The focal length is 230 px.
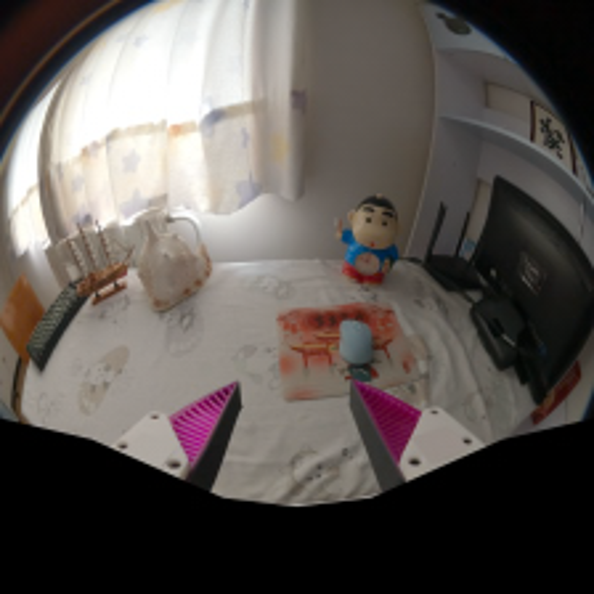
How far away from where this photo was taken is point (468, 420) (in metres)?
0.301

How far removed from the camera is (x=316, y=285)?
56.9 cm

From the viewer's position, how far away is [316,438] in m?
0.304

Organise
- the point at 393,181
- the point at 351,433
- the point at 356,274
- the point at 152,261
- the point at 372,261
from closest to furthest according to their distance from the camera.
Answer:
1. the point at 351,433
2. the point at 152,261
3. the point at 372,261
4. the point at 356,274
5. the point at 393,181

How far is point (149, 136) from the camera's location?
0.494 meters

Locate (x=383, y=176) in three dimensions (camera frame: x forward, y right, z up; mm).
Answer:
(684, 296, 412)

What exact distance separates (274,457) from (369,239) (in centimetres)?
45.2

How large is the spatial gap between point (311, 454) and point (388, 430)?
0.261 m

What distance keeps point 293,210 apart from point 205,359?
56.8cm

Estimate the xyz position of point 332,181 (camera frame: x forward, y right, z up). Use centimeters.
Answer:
(69.5, 11.7, 37.7)

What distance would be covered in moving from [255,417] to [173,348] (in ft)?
0.698

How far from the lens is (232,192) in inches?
22.75

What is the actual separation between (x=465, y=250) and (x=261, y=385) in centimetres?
85.0

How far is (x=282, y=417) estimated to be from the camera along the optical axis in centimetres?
32.8

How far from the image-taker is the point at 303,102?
0.455m

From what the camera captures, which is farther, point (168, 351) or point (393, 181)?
point (393, 181)

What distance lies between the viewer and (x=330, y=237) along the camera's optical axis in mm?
836

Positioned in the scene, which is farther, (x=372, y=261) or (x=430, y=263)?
(x=430, y=263)

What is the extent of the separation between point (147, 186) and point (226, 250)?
399 mm

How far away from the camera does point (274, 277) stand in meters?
0.585

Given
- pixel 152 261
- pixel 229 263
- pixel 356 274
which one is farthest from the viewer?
pixel 229 263

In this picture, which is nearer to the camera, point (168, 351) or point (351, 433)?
point (351, 433)

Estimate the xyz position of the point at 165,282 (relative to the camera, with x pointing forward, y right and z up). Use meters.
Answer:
(0.445, -0.285, 0.030)
